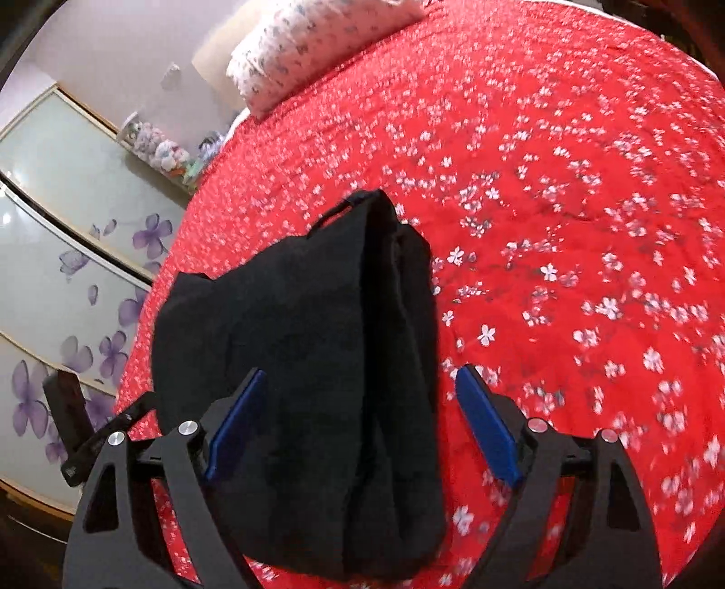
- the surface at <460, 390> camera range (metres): 0.11
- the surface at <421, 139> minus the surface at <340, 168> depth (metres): -0.06
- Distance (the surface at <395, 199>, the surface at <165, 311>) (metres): 0.25
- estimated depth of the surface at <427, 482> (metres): 0.10
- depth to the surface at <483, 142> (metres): 0.18
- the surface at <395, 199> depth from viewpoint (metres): 0.21
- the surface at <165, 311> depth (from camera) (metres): 0.24
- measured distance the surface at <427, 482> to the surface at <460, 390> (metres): 0.04
